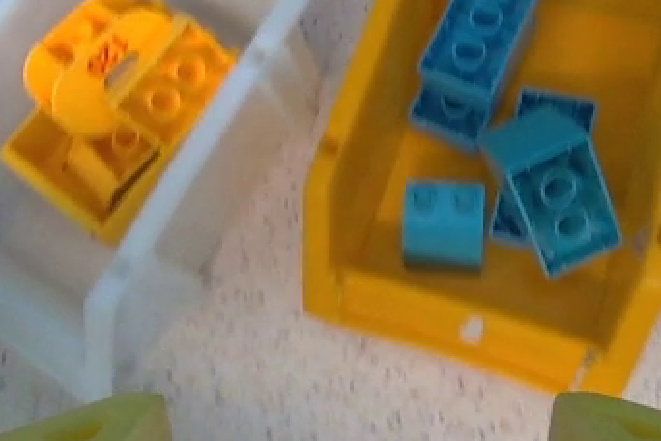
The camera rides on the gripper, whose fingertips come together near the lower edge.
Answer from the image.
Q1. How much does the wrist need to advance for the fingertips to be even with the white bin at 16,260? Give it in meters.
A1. ~0.22m

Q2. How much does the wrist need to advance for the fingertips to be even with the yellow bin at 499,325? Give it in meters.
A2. ~0.14m

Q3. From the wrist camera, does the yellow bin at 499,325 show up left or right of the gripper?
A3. right

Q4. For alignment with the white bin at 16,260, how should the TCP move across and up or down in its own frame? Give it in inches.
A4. left by 6in, down by 5in

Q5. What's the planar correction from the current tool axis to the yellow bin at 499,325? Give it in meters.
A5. right by 0.05m, down by 0.10m

